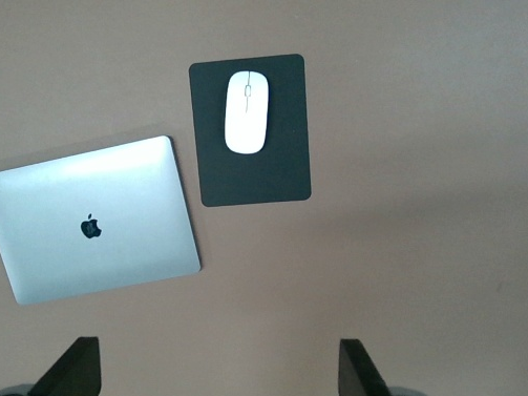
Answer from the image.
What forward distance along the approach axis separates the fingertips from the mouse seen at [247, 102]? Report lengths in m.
0.416 m.
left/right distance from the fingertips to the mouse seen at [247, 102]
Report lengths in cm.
Right 1.3 cm.
